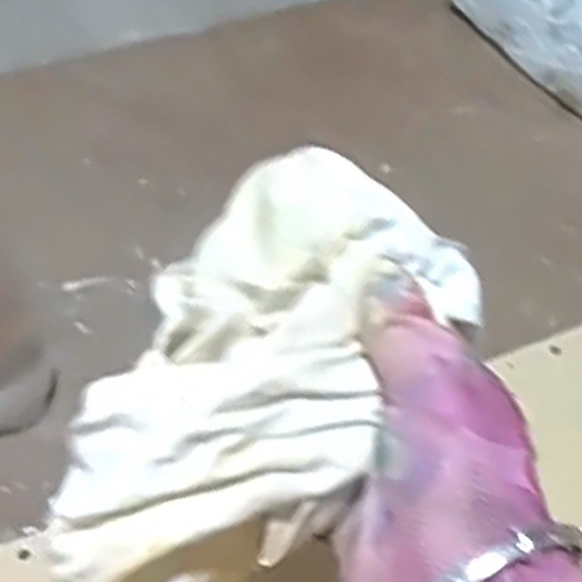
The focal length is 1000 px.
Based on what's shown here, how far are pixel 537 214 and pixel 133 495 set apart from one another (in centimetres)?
49.5

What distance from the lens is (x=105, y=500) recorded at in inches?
11.24

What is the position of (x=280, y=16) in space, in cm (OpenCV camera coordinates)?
(-0.8, -22.4, 86.8)

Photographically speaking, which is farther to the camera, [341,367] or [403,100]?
[403,100]

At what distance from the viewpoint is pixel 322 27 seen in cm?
84.3

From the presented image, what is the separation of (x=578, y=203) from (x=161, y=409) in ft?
1.652

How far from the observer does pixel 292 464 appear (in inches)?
11.60

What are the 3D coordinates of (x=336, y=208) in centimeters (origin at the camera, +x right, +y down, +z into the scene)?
(1.5, -2.7, 33.7)

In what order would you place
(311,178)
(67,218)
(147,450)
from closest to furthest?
(147,450), (311,178), (67,218)

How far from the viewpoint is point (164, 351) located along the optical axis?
0.294 m

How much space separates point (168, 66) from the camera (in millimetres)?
829

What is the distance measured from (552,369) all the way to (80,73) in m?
0.460

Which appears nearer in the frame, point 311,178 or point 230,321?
point 230,321

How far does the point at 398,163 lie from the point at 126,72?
0.236 metres

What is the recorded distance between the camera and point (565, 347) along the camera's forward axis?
58.5cm

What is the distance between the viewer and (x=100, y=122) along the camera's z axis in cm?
78.6

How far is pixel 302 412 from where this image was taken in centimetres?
29.7

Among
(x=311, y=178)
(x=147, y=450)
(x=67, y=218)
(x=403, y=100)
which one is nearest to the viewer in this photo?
(x=147, y=450)

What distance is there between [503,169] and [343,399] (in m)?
0.477

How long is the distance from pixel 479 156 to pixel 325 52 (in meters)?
0.160

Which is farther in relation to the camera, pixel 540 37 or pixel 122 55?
pixel 122 55

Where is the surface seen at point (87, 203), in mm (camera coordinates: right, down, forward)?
(-141, -59, 716)

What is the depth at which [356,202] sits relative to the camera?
337mm
